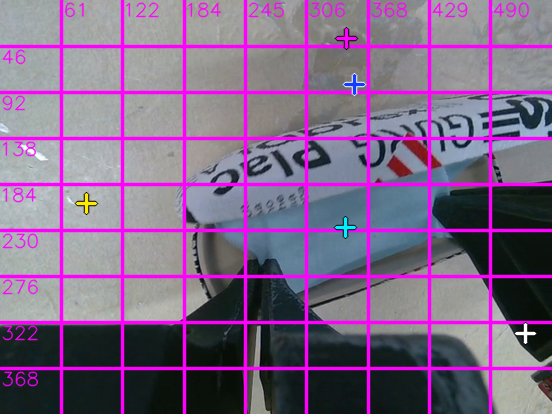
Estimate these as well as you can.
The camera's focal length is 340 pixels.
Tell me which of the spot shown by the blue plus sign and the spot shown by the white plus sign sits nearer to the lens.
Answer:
The spot shown by the white plus sign.
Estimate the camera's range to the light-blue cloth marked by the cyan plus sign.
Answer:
~16.6 cm.
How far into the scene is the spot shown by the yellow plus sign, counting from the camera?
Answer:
~14.4 cm.
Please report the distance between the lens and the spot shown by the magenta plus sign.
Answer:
~15.9 cm.
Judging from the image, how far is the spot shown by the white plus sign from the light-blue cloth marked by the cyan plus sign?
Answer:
~8.4 cm.
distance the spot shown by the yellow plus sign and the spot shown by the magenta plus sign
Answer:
~14.1 cm.
